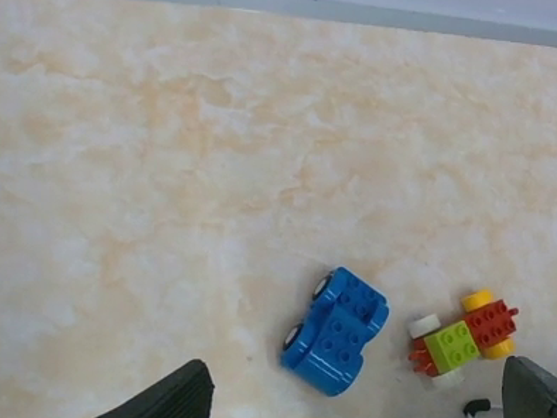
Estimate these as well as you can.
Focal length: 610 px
Input: In a Ken Burns effect going from the green brick @ <453, 348> to the blue toy, does the view drift right or left?
A) right
B) left
Output: B)
Input: If a line-scan sensor read this frame column by column starting from the right edge, which would it capture first, the green brick @ <453, 348> or the blue toy?
A) the blue toy
B) the green brick
Output: B)
